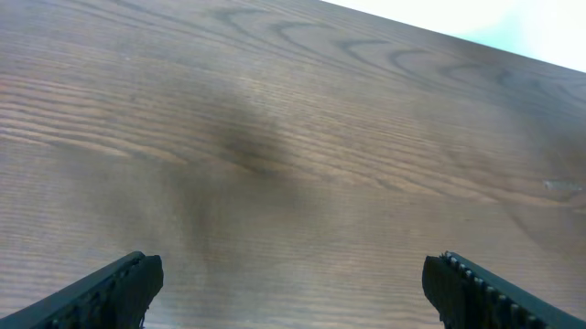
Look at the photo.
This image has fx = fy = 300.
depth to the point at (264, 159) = 36.3 cm
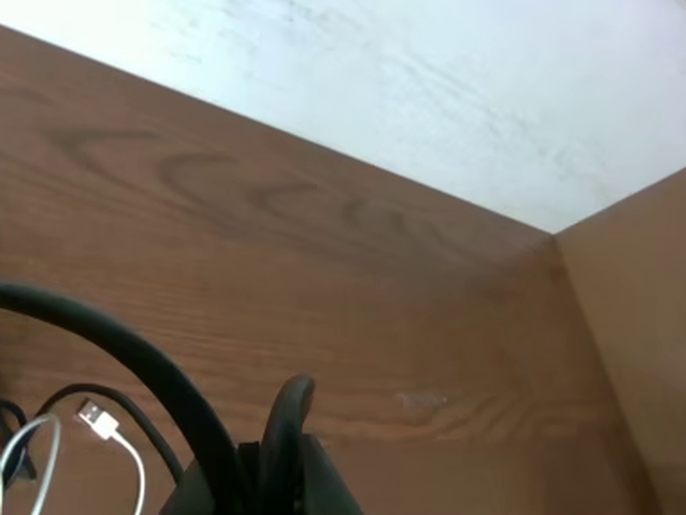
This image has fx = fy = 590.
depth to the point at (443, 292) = 76.1 cm
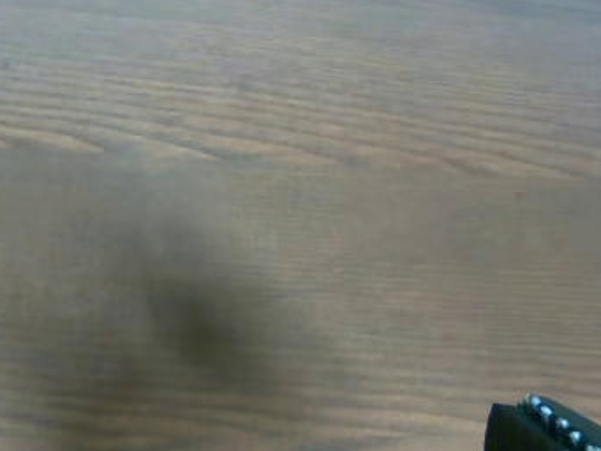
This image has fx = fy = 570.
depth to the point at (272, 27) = 46.6 cm
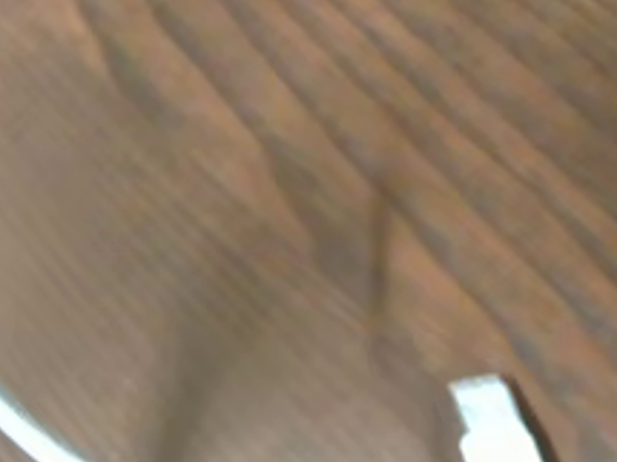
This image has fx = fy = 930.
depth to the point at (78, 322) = 24.6 cm
